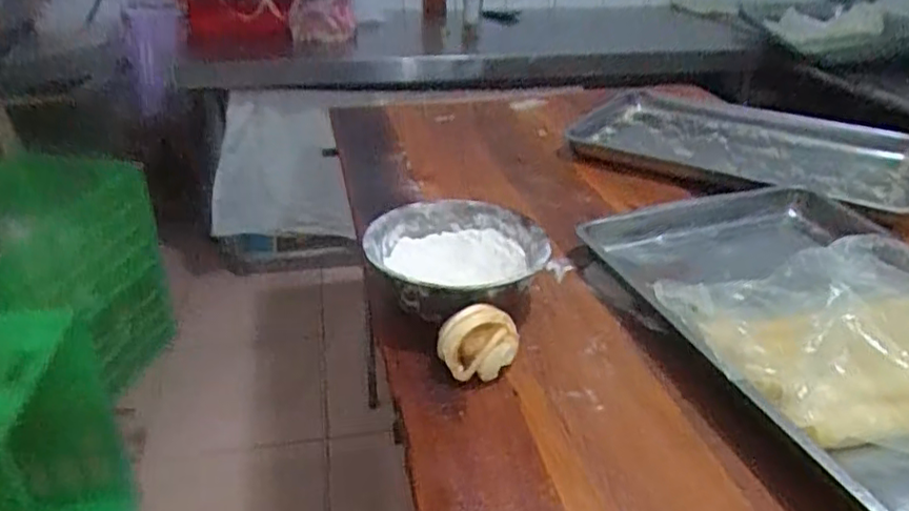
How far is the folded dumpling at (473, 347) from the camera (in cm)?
72.0
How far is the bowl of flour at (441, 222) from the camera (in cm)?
84.0
